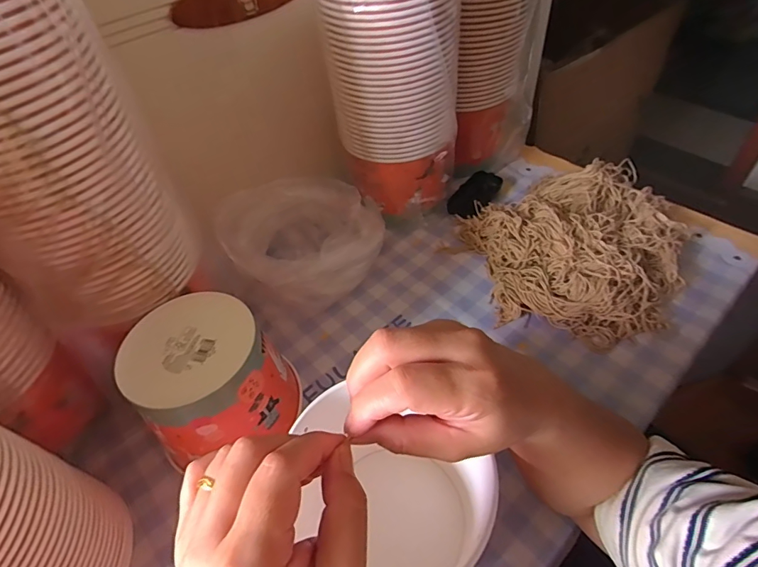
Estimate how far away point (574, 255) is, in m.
0.552
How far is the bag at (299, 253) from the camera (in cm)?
60.1
